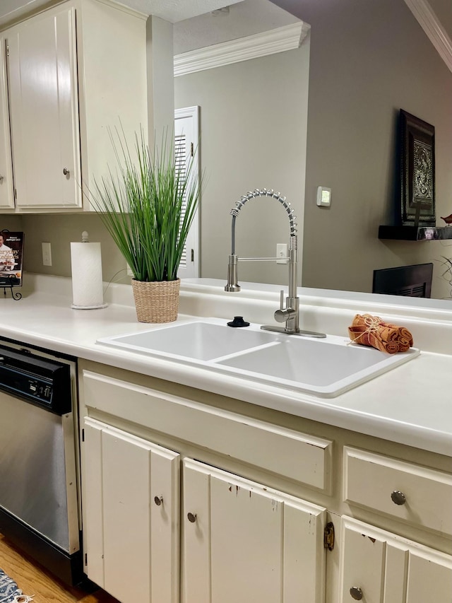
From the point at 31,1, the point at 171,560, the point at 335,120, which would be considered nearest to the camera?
the point at 171,560

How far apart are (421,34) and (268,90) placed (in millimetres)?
1433

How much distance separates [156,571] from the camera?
4.26ft

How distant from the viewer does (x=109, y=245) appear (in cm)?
222

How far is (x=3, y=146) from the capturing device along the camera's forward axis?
2.14 meters

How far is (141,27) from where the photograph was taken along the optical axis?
6.38 feet

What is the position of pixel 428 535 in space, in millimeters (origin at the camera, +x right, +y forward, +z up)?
(345, 859, -398)

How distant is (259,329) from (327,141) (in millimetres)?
1723

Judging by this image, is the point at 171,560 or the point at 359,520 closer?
the point at 359,520

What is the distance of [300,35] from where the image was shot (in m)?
2.72

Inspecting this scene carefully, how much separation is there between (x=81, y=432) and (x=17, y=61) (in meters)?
1.51

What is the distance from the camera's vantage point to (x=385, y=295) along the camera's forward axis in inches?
65.2

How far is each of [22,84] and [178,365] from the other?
1474mm

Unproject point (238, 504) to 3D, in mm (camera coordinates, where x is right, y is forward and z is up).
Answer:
(27, 1093, -439)

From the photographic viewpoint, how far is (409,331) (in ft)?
4.56

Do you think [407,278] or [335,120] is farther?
[407,278]

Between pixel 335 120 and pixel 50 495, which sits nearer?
pixel 50 495

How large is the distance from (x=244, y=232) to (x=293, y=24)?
46.7 inches

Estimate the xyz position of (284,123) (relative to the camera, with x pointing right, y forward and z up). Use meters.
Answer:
(0.34, 2.90, 1.02)

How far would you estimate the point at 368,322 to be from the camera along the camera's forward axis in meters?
1.42

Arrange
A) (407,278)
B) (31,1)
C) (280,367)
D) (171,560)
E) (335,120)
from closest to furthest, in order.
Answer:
(171,560) → (280,367) → (31,1) → (335,120) → (407,278)

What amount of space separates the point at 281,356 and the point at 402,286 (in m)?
2.28

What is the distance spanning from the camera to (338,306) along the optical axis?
1585mm
